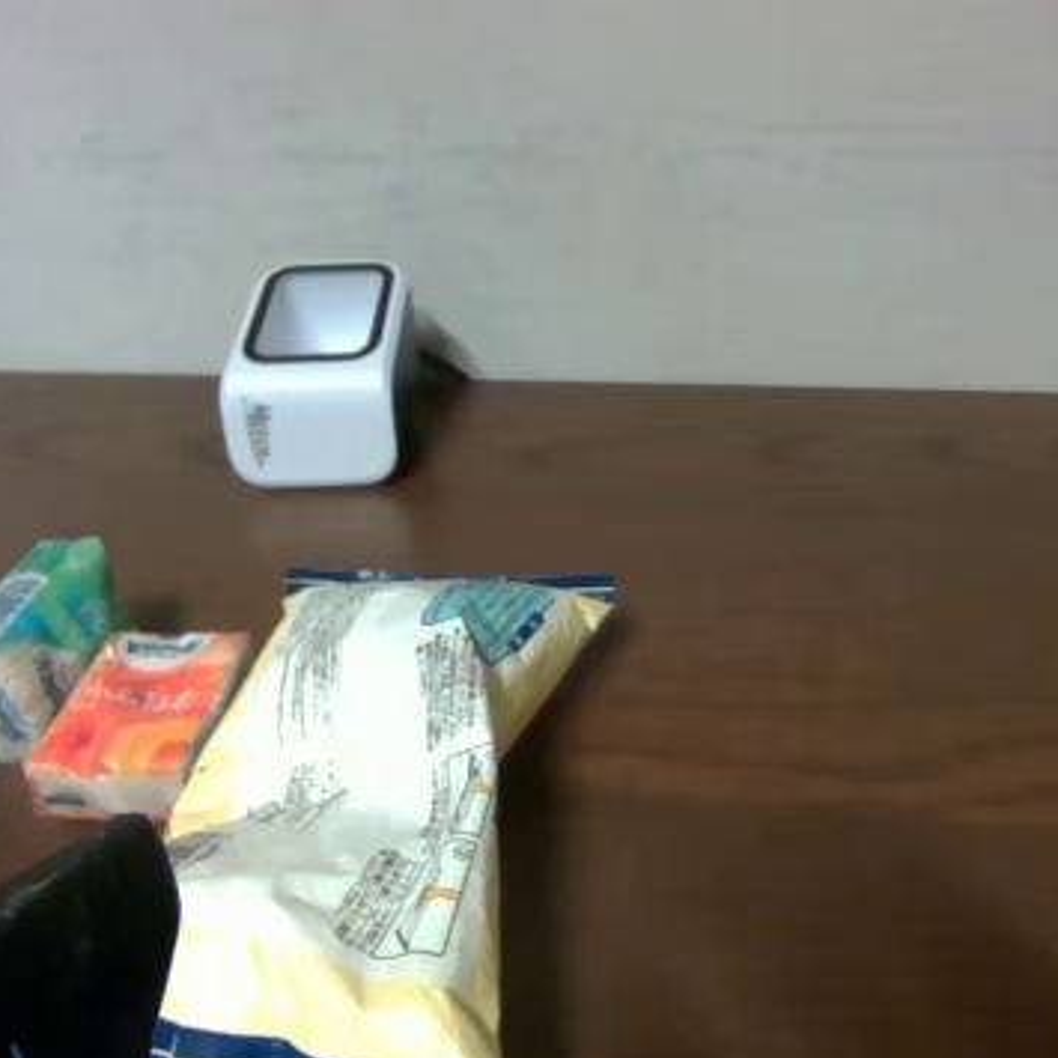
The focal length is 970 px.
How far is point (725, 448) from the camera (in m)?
0.540
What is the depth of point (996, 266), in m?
0.559
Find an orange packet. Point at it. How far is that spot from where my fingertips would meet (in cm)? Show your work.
Where the fingertips would meet: pixel (642, 887), depth ~ 9.5 cm
Orange packet: pixel (105, 761), depth ~ 30.3 cm
Ahead = object depth - fingertip depth = 30.3 - 9.5 = 20.8 cm
Right of the fingertips ~ -16.9 cm
Down from the fingertips ~ 3.7 cm
Total distance = sqrt(ahead**2 + right**2 + down**2) = sqrt(20.8**2 + (-16.9)**2 + 3.7**2) = 27.1 cm
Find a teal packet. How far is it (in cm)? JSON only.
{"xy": [19, 651], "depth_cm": 32.3}
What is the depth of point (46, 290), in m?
0.630
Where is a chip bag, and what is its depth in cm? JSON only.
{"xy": [332, 824], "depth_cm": 26.2}
